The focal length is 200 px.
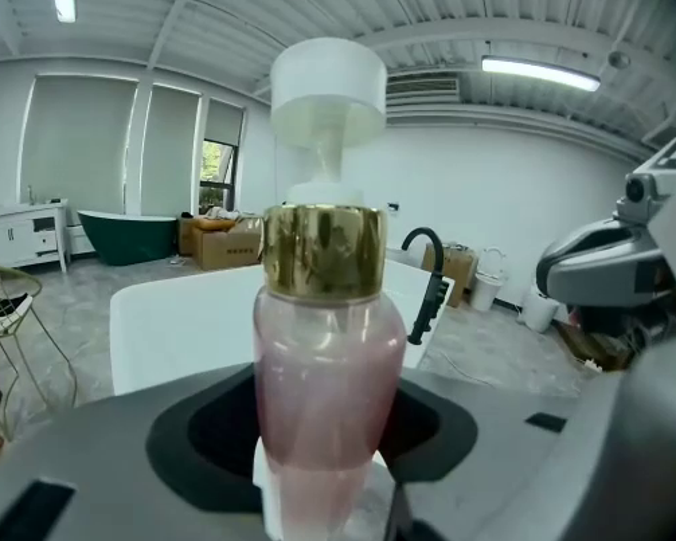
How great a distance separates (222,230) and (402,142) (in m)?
3.021

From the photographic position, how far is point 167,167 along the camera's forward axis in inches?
83.83

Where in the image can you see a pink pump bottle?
(325, 380)

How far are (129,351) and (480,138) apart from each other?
151.63 inches

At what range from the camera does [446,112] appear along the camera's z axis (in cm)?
218.4

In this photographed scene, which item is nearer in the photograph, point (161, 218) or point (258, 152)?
point (161, 218)

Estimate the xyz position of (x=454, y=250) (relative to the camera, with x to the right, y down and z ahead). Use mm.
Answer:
(1445, -240, 2373)

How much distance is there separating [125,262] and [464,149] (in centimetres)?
472.6

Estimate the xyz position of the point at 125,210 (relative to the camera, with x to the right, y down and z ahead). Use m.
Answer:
(-2.878, -0.836, 1.824)

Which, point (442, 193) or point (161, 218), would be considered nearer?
point (161, 218)

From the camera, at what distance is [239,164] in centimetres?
300.9

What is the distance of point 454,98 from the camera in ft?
6.399

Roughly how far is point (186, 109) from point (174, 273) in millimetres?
2510

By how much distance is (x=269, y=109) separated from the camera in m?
3.020

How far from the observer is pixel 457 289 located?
2223 mm

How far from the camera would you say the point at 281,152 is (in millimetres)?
3563

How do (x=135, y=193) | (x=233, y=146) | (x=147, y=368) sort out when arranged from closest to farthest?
(x=147, y=368) < (x=135, y=193) < (x=233, y=146)

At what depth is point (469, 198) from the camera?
2.627 metres
